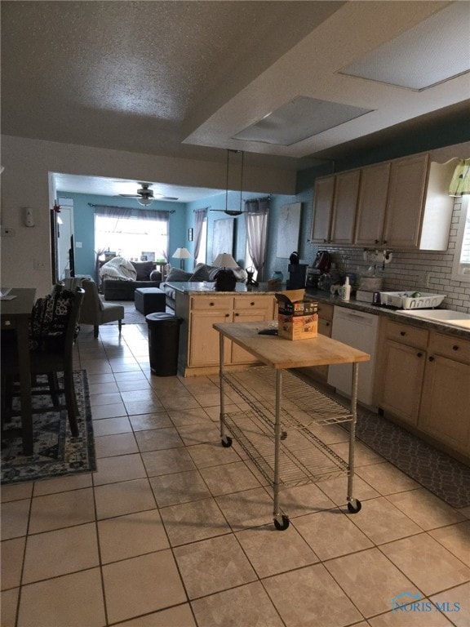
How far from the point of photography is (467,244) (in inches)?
124

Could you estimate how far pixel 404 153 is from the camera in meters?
3.78

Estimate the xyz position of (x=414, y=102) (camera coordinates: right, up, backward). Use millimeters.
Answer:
(1151, 1356, -2543)

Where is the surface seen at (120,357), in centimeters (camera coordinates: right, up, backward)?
(-136, -52, -470)

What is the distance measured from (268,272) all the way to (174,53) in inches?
171

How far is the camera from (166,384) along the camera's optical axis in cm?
385

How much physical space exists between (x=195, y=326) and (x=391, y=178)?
2258mm

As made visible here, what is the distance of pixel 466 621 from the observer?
1513 mm

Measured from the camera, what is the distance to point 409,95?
8.02 feet

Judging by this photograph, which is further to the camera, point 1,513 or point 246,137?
point 246,137

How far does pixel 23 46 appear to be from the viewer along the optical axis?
7.50ft

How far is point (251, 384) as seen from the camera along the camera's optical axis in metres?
3.92

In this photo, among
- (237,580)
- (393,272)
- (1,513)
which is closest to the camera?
(237,580)

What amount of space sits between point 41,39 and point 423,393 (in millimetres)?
3269

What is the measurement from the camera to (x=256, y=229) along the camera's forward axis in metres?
6.83

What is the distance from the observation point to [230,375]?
4.09 meters

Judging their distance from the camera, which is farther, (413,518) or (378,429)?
(378,429)

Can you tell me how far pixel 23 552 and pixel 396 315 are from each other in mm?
2729

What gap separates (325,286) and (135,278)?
20.1 ft

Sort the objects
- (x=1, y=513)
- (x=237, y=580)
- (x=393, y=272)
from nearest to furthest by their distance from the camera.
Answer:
1. (x=237, y=580)
2. (x=1, y=513)
3. (x=393, y=272)

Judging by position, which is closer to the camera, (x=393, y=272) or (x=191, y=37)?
(x=191, y=37)

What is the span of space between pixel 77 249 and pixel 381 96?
30.1 feet

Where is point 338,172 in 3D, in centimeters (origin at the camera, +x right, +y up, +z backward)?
(117, 160, -449)
